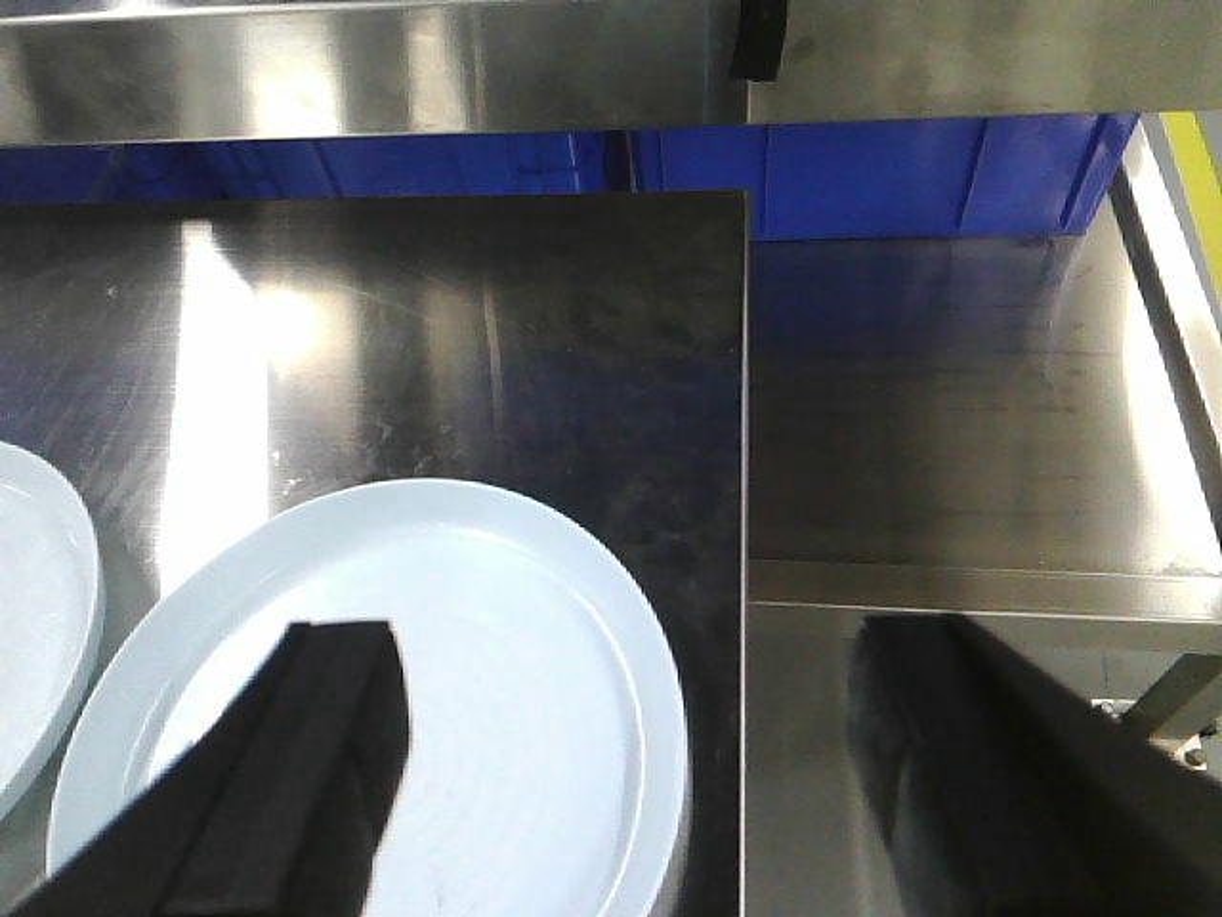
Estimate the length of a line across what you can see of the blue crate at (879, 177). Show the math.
Physical span ≈ 45.0 cm
Edge pixels: (635, 183), (1114, 173)
Span in pixels = √((1114 - 635)² + (183 - 173)²) = 479 px
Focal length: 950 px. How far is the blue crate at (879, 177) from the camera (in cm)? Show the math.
Depth = focal length × physical span / span in pixels = 950 × 45.0 / 479 = 89.2 cm
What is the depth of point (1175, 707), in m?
0.85
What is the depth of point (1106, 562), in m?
0.74
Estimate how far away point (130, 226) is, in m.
0.47
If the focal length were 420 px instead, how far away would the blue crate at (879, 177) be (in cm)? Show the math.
Depth = focal length × physical span / span in pixels = 420 × 45.0 / 479 = 39.5 cm
